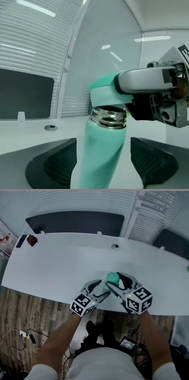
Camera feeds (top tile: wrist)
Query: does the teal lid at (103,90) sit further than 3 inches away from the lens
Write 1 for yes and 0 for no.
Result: 1
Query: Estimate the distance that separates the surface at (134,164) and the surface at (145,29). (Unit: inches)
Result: Approximately 83.8 inches.
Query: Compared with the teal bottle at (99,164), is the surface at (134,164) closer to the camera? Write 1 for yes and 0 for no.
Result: 1
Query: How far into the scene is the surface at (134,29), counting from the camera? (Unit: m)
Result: 1.154 metres from the camera.
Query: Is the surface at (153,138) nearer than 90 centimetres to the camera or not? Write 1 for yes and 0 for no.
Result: 1
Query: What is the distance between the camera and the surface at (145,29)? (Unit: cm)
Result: Maybe 132.2 centimetres.
